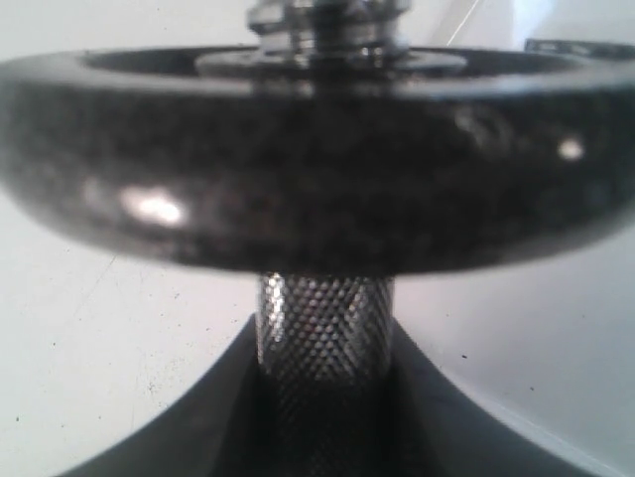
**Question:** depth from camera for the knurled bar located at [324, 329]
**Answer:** 3.2 inches

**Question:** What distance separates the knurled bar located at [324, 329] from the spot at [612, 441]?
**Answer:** 6.3 inches

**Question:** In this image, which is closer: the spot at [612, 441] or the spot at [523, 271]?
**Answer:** the spot at [612, 441]

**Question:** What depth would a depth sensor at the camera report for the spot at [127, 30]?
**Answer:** 15.9 inches

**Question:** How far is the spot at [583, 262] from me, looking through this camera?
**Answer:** 8.2 inches

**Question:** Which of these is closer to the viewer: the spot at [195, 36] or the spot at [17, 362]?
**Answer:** the spot at [17, 362]

